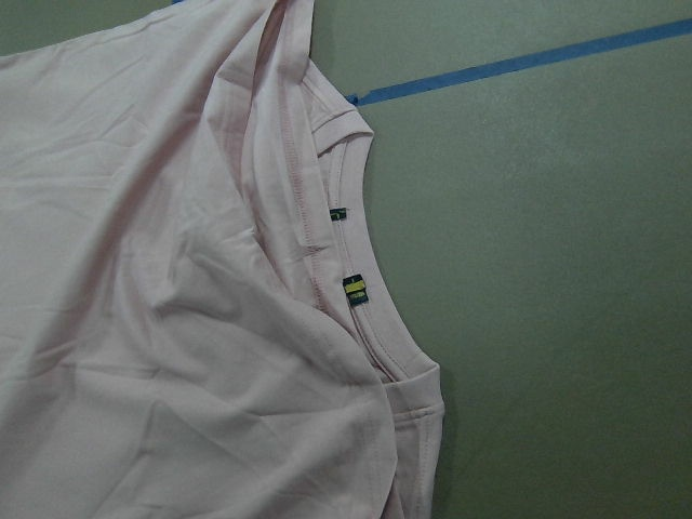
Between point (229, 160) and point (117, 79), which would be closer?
point (229, 160)

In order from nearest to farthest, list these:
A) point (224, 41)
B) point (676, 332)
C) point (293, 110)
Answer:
point (676, 332) < point (293, 110) < point (224, 41)

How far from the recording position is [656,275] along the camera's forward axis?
0.264 m

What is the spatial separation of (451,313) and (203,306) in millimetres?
147

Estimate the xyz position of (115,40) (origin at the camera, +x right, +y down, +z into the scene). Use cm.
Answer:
(-18.4, -17.3, 39.6)

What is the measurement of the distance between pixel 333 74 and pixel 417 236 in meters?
0.134

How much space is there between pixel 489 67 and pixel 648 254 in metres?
0.149

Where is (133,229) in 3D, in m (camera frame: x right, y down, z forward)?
(-0.144, -0.019, 0.338)

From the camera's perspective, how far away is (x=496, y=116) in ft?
1.018

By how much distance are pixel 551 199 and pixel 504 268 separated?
1.96 inches

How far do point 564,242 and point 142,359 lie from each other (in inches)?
10.18

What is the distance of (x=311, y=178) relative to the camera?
1.058 feet

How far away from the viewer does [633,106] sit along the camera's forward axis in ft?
0.966

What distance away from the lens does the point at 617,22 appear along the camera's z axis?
12.30 inches

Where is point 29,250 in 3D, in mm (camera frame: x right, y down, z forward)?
(-224, -5, 352)

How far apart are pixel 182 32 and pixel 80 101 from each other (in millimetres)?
94

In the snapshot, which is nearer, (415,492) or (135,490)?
(415,492)

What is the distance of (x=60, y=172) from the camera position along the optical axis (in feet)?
1.200

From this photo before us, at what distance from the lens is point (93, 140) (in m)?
0.368

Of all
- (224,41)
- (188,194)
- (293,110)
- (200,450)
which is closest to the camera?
(200,450)

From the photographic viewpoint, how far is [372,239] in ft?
0.997

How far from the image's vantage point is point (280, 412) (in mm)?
281

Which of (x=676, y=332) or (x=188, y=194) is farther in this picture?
(x=188, y=194)
